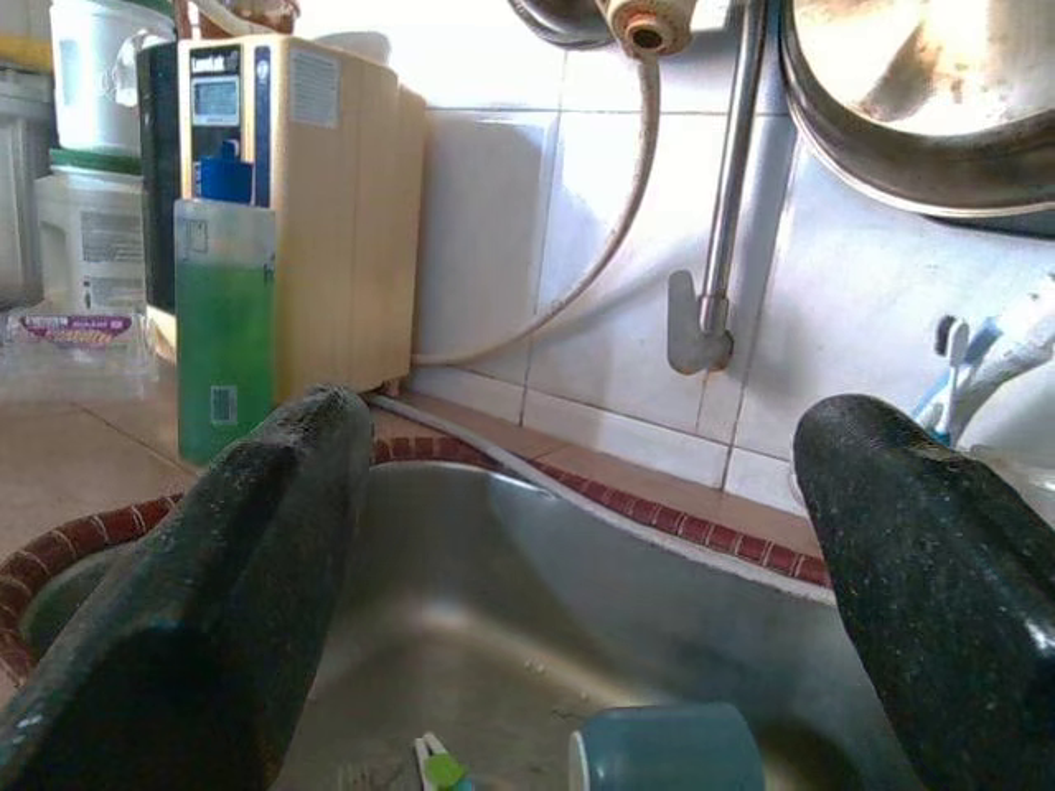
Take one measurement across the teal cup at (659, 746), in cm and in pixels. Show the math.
True size ≈ 10.6 cm
Opposite edges: (569, 746), (757, 746)
Apparent size = 757 - 569 = 188 px
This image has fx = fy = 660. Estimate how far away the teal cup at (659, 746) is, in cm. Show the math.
Distance from the camera = focal length * true size / apparent size = 660 * 10.6 / 188 = 37.2 cm
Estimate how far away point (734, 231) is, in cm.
46.6
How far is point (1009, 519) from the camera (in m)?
0.066
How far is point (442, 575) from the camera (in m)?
0.544
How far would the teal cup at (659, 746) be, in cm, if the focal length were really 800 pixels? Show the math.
Distance from the camera = focal length * true size / apparent size = 800 * 10.6 / 188 = 45.1 cm
